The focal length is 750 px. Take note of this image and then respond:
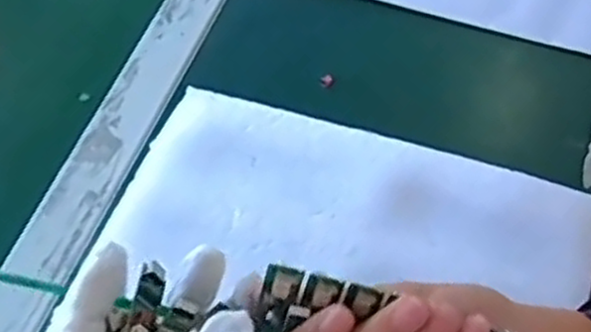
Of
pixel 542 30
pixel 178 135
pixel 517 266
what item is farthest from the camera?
pixel 542 30

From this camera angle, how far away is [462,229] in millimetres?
432

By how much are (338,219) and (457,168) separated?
81 mm

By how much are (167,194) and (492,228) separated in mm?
194

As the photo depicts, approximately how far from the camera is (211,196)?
460 mm

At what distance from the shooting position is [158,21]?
1.919 feet

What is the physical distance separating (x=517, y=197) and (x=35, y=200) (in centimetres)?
30.4

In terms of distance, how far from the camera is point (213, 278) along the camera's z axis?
0.314m

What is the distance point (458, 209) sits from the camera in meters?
0.439

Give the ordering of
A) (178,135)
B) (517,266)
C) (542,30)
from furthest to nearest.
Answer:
(542,30) > (178,135) > (517,266)

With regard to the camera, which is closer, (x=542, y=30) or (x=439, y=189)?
(x=439, y=189)

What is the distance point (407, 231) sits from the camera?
43.3 cm

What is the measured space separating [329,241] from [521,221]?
0.116 meters

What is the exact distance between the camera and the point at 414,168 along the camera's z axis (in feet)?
1.493

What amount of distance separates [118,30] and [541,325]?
39.1 centimetres

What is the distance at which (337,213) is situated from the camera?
0.445 metres

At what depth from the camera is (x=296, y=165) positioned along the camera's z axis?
1.540ft

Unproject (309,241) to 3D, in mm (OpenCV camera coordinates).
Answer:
(8, 44, 438)

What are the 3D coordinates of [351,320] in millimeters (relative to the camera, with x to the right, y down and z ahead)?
(21, 59, 281)

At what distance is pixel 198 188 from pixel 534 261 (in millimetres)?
205

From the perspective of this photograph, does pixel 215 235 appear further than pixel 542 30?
No

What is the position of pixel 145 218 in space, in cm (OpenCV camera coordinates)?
(-8.5, 3.1, 45.2)

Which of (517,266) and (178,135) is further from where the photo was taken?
(178,135)
